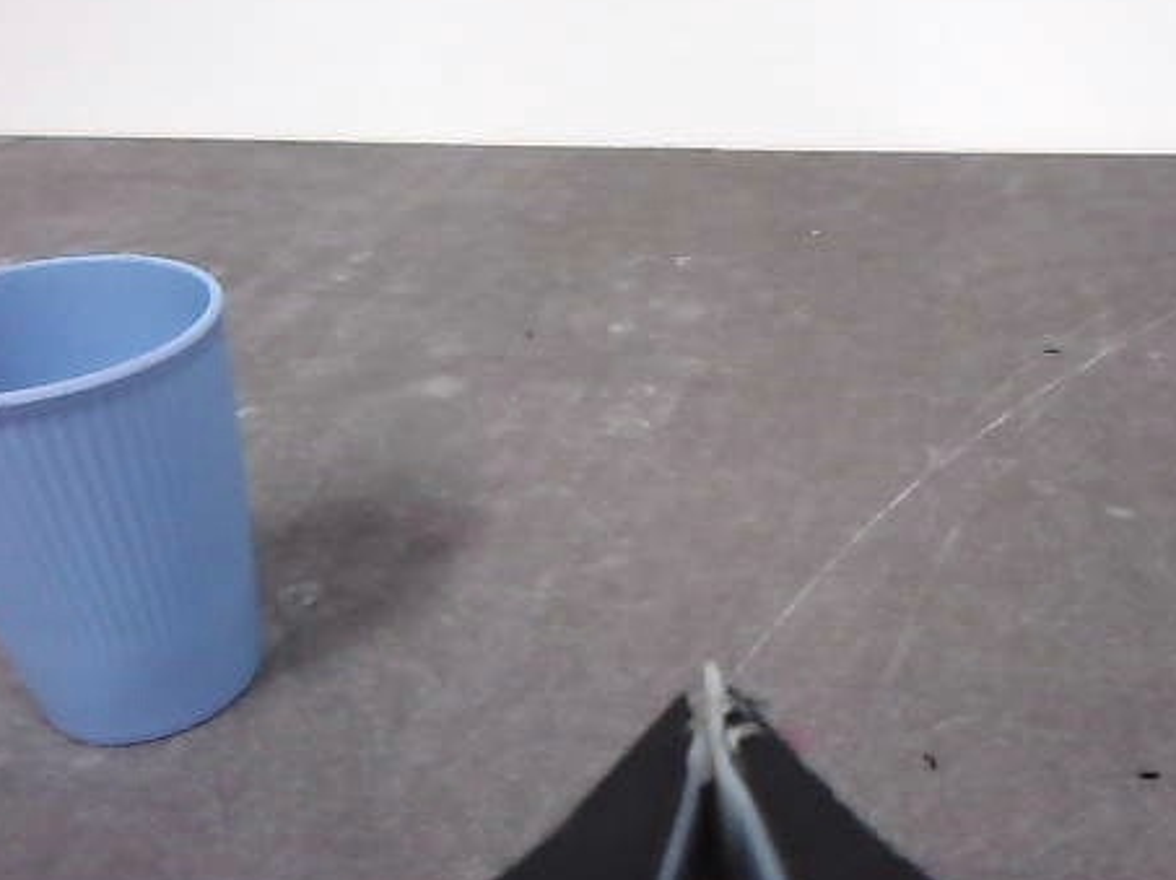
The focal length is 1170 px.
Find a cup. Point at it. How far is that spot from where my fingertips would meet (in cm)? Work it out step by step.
Where the fingertips would meet: pixel (710, 723), depth ≈ 13.4 cm
Cup: pixel (76, 494), depth ≈ 25.5 cm
Forward = object depth - fingertip depth = 25.5 - 13.4 = 12.1 cm
Right of the fingertips ≈ -13.7 cm
Down from the fingertips ≈ -2.6 cm
Straight-line distance = √(forward² + right² + down²) = √(12.1² + (-13.7)² + (-2.6)²) = 18.5 cm
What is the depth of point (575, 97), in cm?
71.6
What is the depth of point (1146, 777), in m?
0.286
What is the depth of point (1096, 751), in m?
0.294
